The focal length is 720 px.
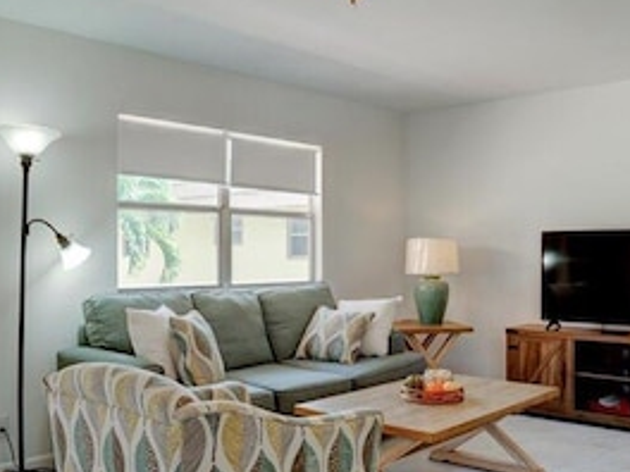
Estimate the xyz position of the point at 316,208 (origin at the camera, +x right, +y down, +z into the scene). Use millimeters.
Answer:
(10, -212, 5677)

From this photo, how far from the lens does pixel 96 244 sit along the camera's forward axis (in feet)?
13.8

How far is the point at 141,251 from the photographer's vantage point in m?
4.50

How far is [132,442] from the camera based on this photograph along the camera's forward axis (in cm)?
203

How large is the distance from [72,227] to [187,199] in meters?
0.90

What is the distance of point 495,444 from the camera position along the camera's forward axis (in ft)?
14.3

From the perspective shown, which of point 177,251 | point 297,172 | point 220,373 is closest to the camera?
point 220,373

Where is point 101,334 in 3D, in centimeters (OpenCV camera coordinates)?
(-117, 55, 393)

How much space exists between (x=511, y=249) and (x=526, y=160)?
2.33 feet

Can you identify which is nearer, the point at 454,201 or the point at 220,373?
the point at 220,373

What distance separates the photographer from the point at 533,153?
223 inches

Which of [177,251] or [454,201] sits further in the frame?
[454,201]

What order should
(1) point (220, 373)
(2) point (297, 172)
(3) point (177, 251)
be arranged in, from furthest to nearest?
(2) point (297, 172) > (3) point (177, 251) > (1) point (220, 373)

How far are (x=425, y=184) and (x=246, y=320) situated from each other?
2559mm

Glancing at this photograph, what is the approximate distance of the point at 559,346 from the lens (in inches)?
197

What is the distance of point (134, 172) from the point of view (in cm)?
444

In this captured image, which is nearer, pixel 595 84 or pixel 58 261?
pixel 58 261

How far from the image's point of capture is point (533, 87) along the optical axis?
5413 mm

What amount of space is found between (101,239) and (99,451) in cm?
222

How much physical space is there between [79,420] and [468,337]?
4265 millimetres

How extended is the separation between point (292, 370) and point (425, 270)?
1.75 metres

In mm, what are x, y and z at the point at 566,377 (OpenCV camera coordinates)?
(1747, 989, 4958)

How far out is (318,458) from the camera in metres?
2.24
